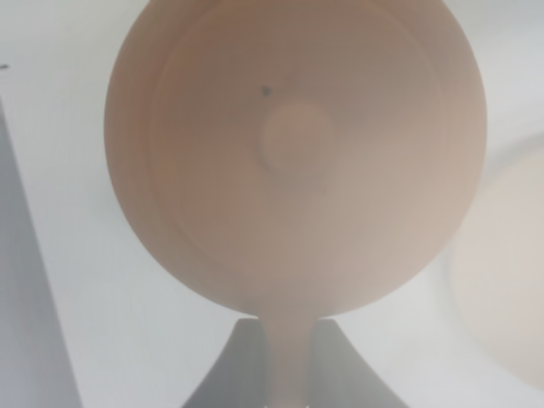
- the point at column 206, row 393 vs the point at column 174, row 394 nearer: The point at column 206, row 393
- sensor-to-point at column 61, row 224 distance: 25 cm
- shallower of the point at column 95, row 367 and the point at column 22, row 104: The point at column 22, row 104
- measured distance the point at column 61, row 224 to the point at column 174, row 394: 13 cm
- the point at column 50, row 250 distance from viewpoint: 25 cm
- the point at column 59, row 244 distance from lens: 25 cm
